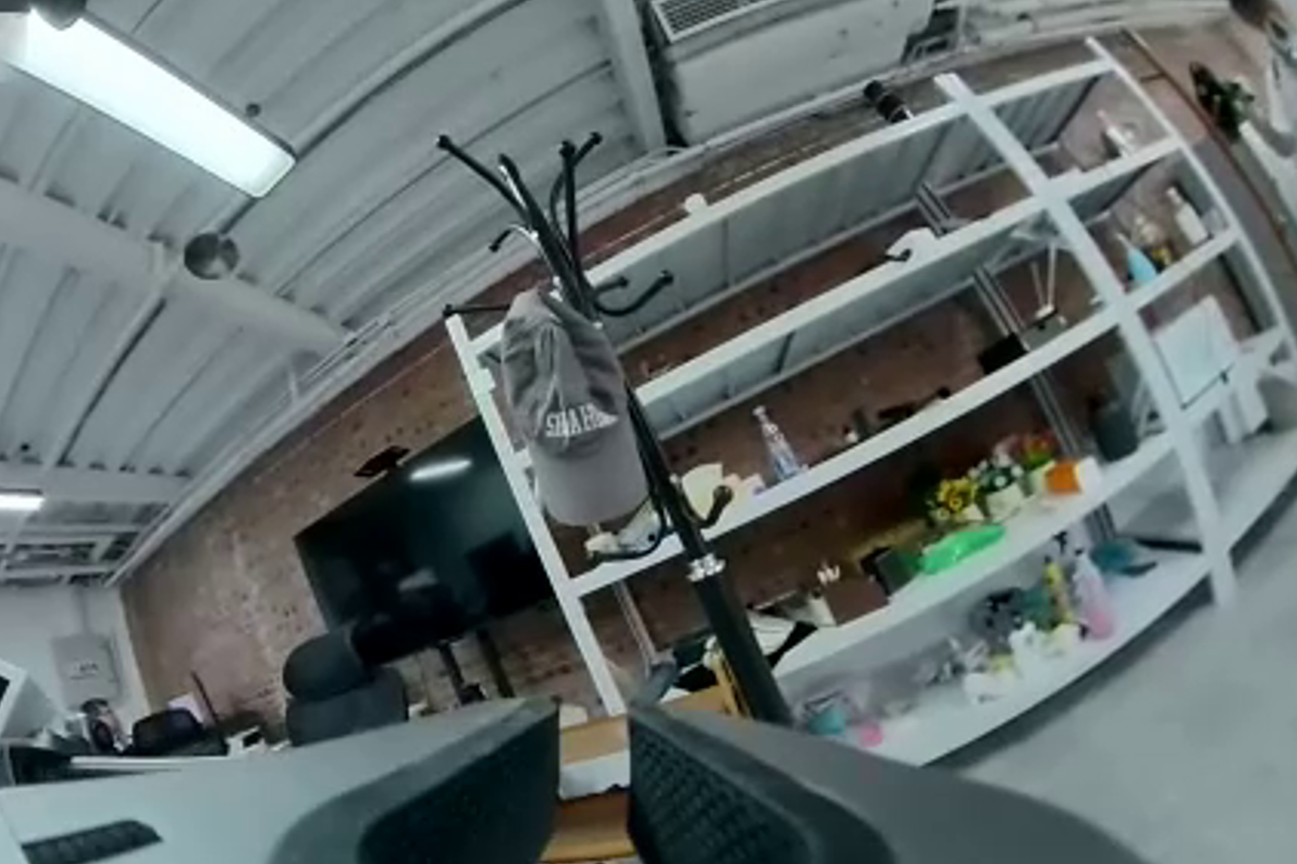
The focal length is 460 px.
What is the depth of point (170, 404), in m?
2.354
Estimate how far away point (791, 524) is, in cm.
176.8
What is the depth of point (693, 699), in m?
1.041
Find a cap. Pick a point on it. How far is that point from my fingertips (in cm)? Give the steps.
Where the fingertips would meet: at (561, 698), depth ≈ 10.7 cm
Cap: at (563, 370), depth ≈ 49.6 cm
Ahead = object depth - fingertip depth = 49.6 - 10.7 = 38.9 cm
Right of the fingertips ≈ -2.1 cm
Down from the fingertips ≈ -17.3 cm
Distance = √(ahead² + right² + down²) = √(38.9² + (-2.1)² + (-17.3)²) = 42.6 cm
